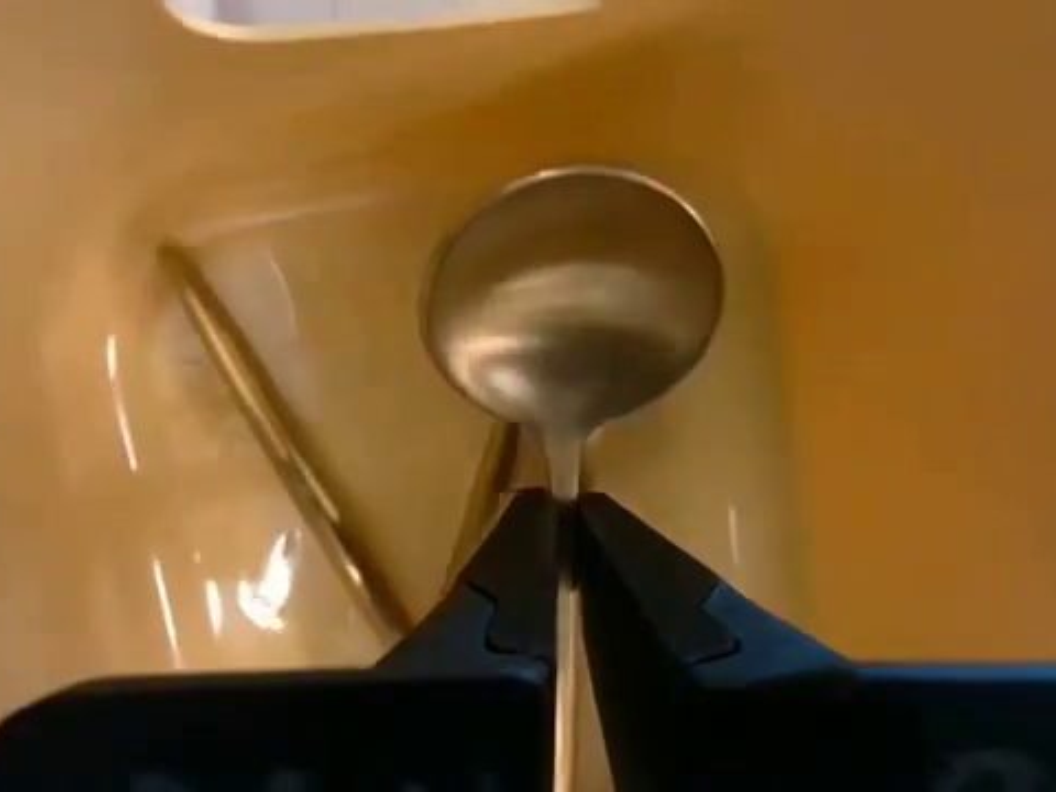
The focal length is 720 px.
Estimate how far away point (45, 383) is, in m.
0.125
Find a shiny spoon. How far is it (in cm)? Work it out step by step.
Location: (575, 287)
Endpoints: (478, 402), (690, 209)
Apparent size = √((690 - 478)² + (402 - 209)²) = 287 px
Real size ≈ 4.4 cm
Depth = focal length × real size / apparent size = 720 × 4.4 / 287 = 11.0 cm
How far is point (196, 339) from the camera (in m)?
0.127
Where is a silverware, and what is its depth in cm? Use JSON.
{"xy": [238, 364], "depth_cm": 12.5}
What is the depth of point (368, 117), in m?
0.119
